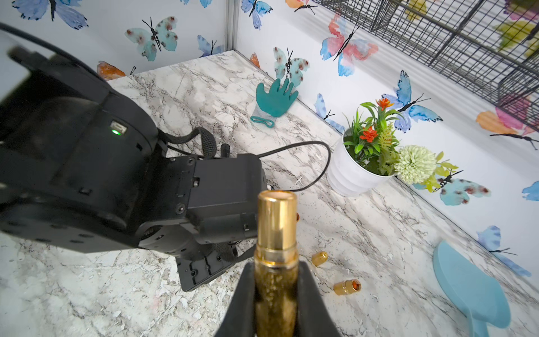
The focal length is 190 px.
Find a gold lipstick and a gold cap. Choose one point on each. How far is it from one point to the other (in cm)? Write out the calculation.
Gold lipstick: at (278, 277), depth ≈ 7.4 cm
Gold cap: at (278, 202), depth ≈ 7.7 cm
Difference in the image plane ≈ 2.7 cm
Depth difference = 7.7 - 7.4 = 0.3 cm
Straight-line distance = sqrt(difference in the image plane^2 + depth difference^2) = sqrt(2.7^2 + 0.3^2) = 2.7 cm
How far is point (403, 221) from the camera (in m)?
0.454
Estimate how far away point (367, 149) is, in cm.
35.5
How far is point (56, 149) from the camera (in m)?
0.078
